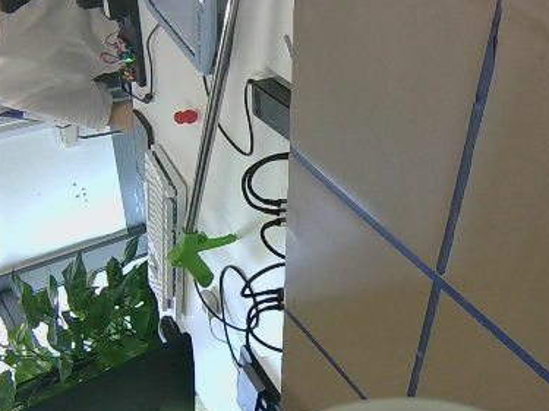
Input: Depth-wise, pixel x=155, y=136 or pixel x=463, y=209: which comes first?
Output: pixel x=463, y=209
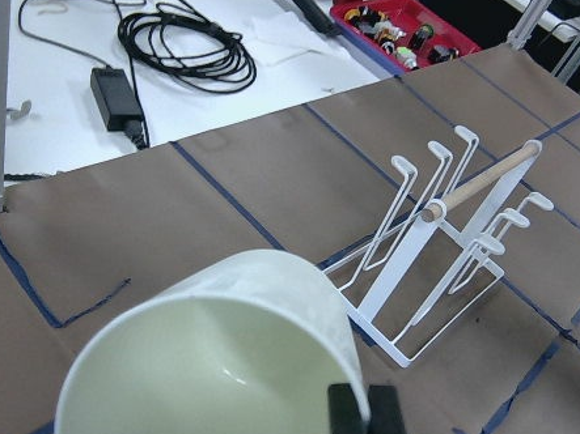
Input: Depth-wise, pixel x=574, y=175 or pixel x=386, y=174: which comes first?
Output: pixel x=386, y=174
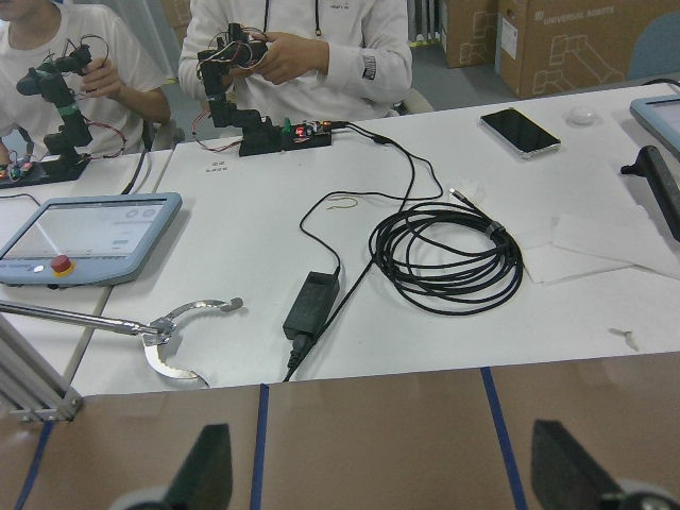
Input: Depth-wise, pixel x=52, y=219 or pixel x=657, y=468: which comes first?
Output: pixel x=657, y=468
